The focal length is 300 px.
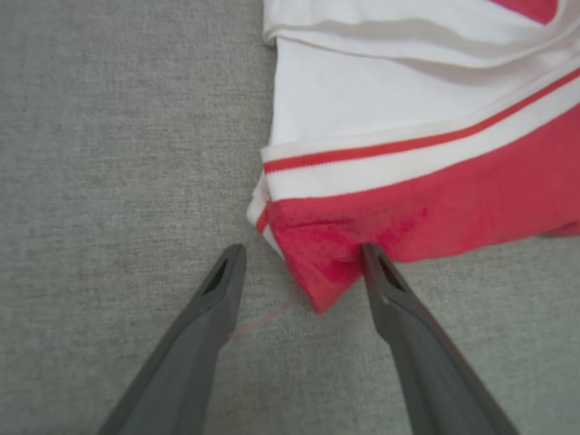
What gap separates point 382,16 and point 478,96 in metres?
0.050

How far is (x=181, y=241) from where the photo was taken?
9.8 centimetres

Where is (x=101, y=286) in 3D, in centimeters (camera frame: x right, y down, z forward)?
(-5.7, 2.1, 9.2)

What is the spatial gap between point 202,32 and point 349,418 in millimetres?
152

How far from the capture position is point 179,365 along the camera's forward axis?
0.064 metres

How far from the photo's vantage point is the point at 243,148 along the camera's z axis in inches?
4.29

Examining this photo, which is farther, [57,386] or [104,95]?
[104,95]

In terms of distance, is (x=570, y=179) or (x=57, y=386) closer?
(x=57, y=386)

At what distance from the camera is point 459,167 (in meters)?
0.103

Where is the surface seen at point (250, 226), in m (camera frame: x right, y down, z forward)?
(-0.013, 0.003, 0.103)

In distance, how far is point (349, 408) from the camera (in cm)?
9.4

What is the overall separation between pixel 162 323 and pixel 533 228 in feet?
0.462

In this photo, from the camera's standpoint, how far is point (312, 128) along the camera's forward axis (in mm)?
102

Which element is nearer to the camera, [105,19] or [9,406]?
[9,406]

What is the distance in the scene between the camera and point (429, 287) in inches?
4.24

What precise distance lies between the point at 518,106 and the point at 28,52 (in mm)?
184

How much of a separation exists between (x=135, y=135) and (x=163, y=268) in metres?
0.047

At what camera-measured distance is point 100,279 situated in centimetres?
9.2

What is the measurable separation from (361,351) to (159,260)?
0.073m

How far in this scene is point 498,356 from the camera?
106 millimetres

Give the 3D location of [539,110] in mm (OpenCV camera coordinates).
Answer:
(102, -44, 113)
